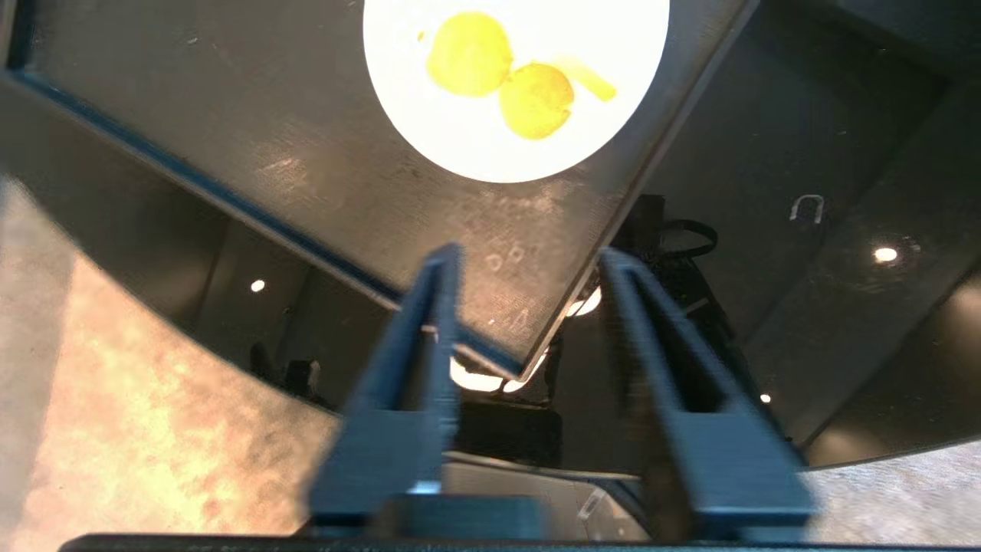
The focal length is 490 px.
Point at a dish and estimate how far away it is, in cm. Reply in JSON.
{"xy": [490, 145], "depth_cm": 22.8}
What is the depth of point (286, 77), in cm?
26.3
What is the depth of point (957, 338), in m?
0.224
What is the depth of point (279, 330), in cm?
30.9
